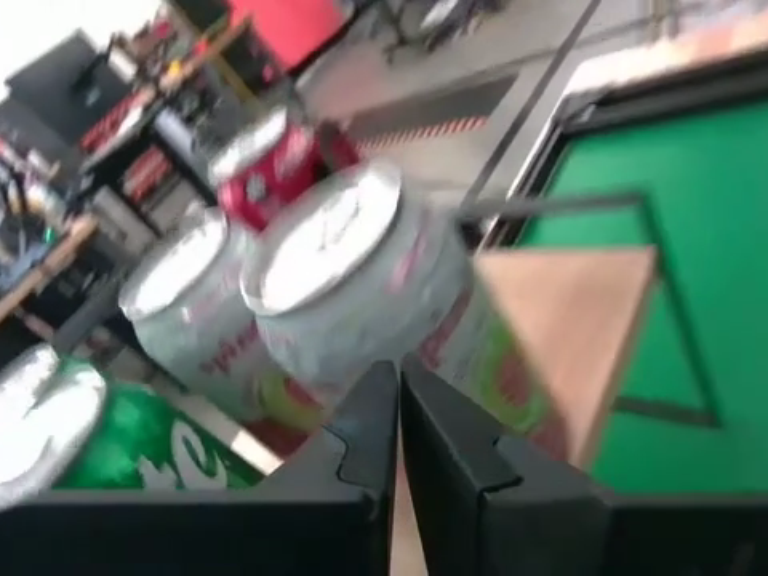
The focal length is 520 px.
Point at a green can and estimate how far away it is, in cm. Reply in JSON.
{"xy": [101, 437], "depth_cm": 14.8}
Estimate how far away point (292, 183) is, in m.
0.26
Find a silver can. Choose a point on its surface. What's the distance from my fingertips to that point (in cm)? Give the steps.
Where the fingertips would meet: pixel (398, 383), depth ≈ 11.0 cm
Silver can: pixel (365, 293), depth ≈ 12.7 cm
Ahead = object depth - fingertip depth = 12.7 - 11.0 = 1.7 cm
Right of the fingertips ≈ -0.6 cm
Down from the fingertips ≈ -1.9 cm
Total distance = sqrt(ahead^2 + right^2 + down^2) = sqrt(1.7^2 + (-0.6)^2 + (-1.9)^2) = 2.6 cm
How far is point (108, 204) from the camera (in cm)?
322.9
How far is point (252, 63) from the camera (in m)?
3.99
